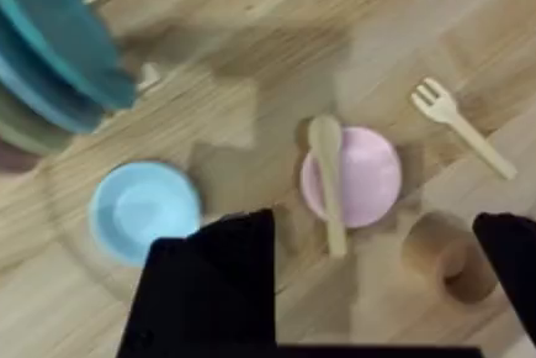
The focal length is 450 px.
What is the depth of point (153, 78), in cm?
31.9
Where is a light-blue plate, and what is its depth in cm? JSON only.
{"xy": [146, 206], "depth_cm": 34.0}
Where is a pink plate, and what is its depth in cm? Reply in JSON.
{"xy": [370, 158], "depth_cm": 35.5}
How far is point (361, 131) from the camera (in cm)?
34.7
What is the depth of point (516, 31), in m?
0.366
